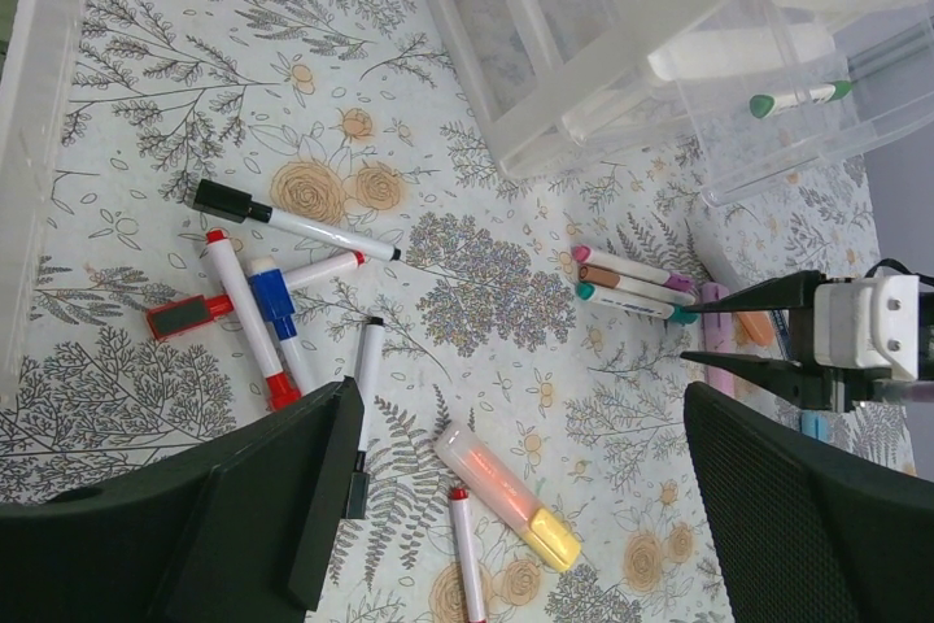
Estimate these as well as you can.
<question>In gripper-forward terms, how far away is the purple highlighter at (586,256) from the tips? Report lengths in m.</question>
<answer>0.210 metres</answer>
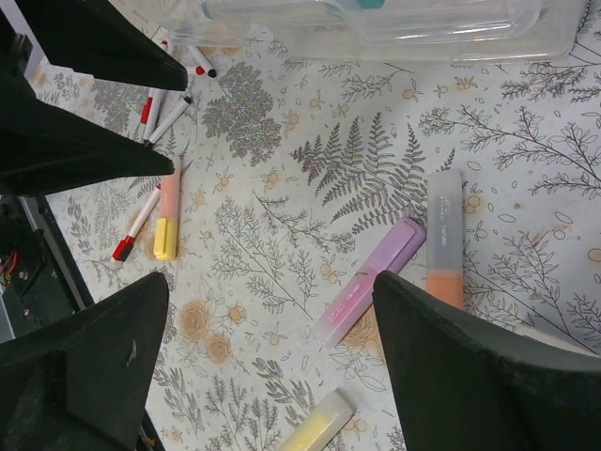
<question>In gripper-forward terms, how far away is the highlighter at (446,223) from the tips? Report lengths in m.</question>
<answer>0.104 metres</answer>
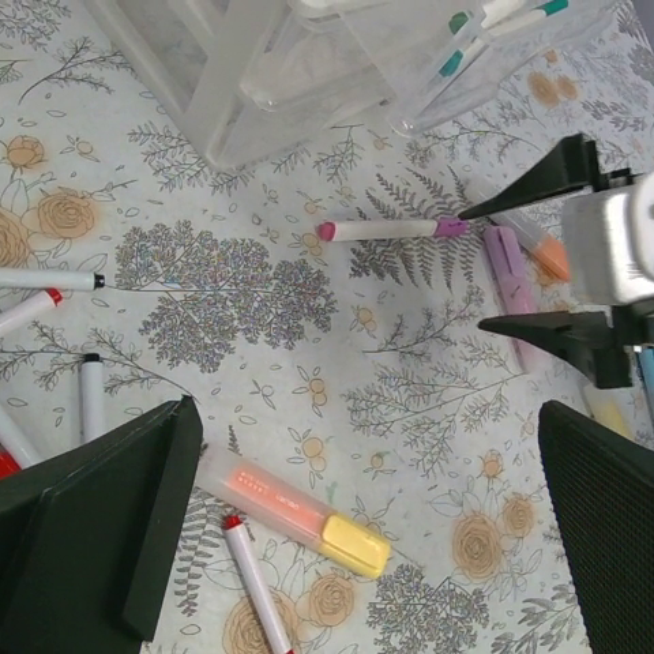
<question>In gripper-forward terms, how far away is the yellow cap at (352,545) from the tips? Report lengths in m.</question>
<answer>0.033 metres</answer>
